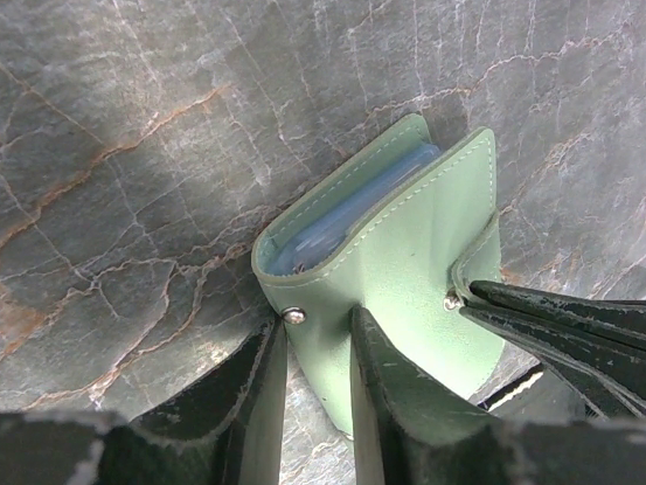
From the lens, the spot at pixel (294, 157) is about 13.3 cm away.
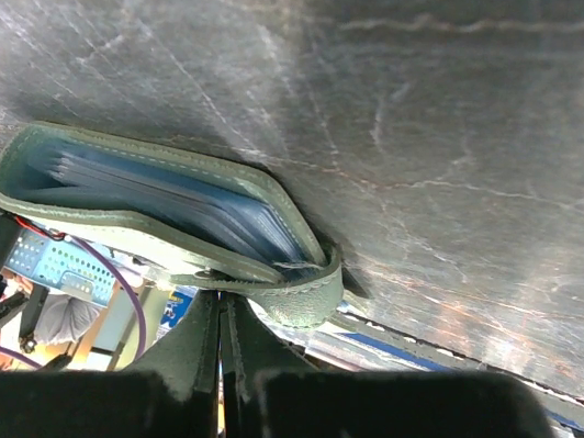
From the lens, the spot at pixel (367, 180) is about 7.2 cm away.
